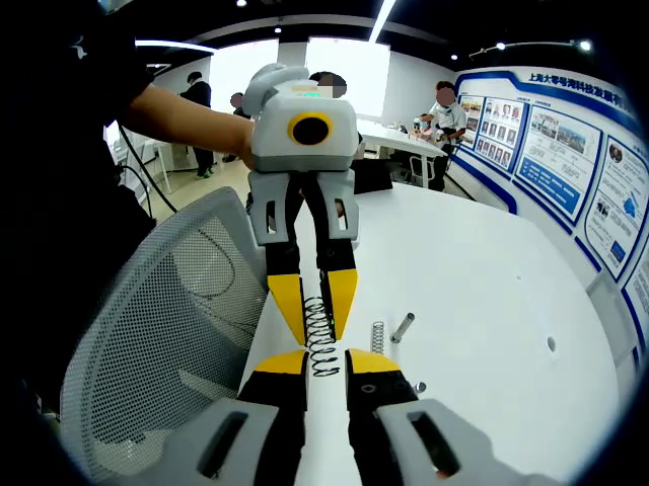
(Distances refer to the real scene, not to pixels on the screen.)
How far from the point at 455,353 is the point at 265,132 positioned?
0.353m

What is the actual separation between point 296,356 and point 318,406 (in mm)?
157

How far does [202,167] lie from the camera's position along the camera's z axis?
261.2cm

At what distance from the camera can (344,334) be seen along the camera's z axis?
27.8 cm

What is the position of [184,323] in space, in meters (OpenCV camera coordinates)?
(-0.180, 0.091, 0.212)

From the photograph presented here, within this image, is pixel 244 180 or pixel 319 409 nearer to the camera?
pixel 319 409

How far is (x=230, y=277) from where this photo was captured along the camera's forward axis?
0.971 feet

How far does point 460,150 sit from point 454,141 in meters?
1.545

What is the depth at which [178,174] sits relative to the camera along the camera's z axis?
2.904 m

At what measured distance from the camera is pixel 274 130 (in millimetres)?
116

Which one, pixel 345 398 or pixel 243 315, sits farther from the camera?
pixel 243 315

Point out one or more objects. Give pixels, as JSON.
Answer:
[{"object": "spring", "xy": [319, 335]}]

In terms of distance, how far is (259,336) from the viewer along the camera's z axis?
261mm

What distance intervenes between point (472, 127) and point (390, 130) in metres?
1.677

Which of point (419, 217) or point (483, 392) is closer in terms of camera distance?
point (483, 392)

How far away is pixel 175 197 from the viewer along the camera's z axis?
220.1 cm

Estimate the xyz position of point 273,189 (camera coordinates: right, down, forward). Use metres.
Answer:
(-0.041, -0.045, 0.150)

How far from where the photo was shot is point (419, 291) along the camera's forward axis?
350 mm
